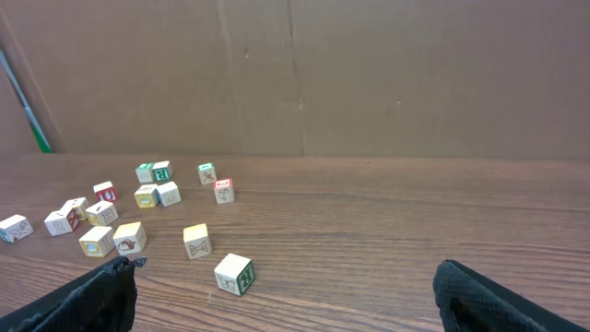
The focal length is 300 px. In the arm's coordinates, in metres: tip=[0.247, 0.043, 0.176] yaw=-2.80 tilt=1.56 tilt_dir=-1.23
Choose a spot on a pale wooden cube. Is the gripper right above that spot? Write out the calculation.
Pale wooden cube: pixel (234, 270)
Where the gripper would land: below the image
Error right in the image ≈ -0.078 m
Error up in the image ≈ 0.169 m
Image right, in the arm's axes = (cos(yaw), sin(yaw)) = (cos(-2.80), sin(-2.80)) = (-0.942, -0.335)
Image up, in the arm's axes = (-sin(yaw), cos(yaw)) = (0.335, -0.942)
Move = error right × image right + error up × image up = -0.078 × (-0.942, -0.335) + 0.169 × (0.335, -0.942) = (0.130, -0.133) m
New position = tip + move = (0.247, 0.043) + (0.130, -0.133) = (0.377, -0.090) m
Length of the move = √(0.130² + (-0.133)²) = 0.186 m
Lined up (within 0.02 m)? 0.186 ≥ 0.02, so no
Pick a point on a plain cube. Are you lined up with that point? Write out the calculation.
Plain cube: pixel (197, 243)
Where the gripper would land: below the image
Error right in the image ≈ -0.139 m
Error up in the image ≈ 0.230 m
Image right, in the arm's axes = (cos(yaw), sin(yaw)) = (cos(-2.80), sin(-2.80)) = (-0.942, -0.335)
Image up, in the arm's axes = (-sin(yaw), cos(yaw)) = (0.335, -0.942)
Move = error right × image right + error up × image up = -0.139 × (-0.942, -0.335) + 0.230 × (0.335, -0.942) = (0.208, -0.170) m
New position = tip + move = (0.247, 0.043) + (0.208, -0.170) = (0.455, -0.127) m
Length of the move = √(0.208² + (-0.170)²) = 0.269 m
Lined up (within 0.02 m)? 0.269 ≥ 0.02, so no
